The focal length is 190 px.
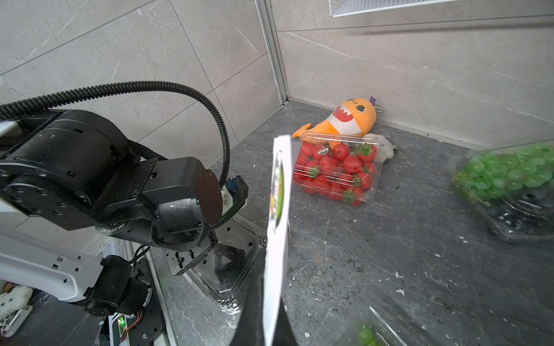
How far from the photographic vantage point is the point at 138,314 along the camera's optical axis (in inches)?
16.28

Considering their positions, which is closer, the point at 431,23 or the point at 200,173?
the point at 200,173

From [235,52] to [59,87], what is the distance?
1.578 feet

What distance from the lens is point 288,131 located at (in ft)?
2.256

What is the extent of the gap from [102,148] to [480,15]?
0.593 metres

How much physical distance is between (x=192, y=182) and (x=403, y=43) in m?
0.553

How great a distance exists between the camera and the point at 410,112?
0.523m

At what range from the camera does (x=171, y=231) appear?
0.572ft

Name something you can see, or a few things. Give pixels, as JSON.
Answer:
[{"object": "white sticker sheet", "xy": [279, 191]}]

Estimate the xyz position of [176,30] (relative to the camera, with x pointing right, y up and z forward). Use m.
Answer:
(-0.256, 0.378, 0.548)

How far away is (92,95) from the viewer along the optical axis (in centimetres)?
14.2

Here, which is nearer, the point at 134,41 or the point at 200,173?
the point at 200,173

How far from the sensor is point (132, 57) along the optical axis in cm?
51.1

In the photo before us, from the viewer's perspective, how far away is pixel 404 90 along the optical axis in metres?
0.501

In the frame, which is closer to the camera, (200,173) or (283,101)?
(200,173)

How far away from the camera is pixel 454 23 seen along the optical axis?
0.370 metres

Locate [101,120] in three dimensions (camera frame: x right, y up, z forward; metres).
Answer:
(-0.138, 0.041, 0.162)

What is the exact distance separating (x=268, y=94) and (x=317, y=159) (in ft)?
1.554
